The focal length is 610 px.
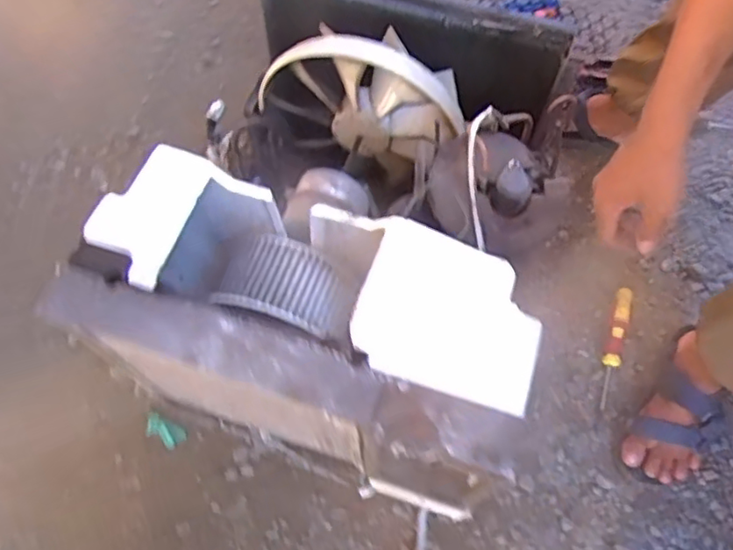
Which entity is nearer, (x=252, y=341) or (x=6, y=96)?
(x=252, y=341)

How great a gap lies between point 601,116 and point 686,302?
31.8 cm

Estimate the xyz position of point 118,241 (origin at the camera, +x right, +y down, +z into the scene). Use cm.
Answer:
(-24.0, -3.2, 59.3)

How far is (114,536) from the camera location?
0.77 metres

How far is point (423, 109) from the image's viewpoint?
0.77 metres

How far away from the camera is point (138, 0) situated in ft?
3.92

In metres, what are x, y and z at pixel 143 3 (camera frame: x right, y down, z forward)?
(-0.432, -0.525, 1.192)

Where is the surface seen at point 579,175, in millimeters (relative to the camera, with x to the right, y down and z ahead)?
(351, -165, 1012)

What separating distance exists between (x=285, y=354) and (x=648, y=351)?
585 millimetres

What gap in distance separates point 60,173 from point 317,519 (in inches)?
28.27

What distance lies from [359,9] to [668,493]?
0.74 m

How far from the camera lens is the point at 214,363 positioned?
20.84 inches

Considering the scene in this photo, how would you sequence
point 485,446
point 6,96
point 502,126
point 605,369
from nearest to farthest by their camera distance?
1. point 485,446
2. point 502,126
3. point 605,369
4. point 6,96

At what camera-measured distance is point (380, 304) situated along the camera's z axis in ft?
1.86

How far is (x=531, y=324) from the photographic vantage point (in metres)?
0.55

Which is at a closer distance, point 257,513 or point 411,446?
point 411,446

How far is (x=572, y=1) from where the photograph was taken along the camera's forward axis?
1.19m

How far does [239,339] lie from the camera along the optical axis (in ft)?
1.78

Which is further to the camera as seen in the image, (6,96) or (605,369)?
(6,96)

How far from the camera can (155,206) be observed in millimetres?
615

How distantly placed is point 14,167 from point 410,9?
716 mm

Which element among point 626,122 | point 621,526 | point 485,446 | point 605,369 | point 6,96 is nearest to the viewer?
point 485,446

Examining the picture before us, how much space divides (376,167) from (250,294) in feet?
1.20
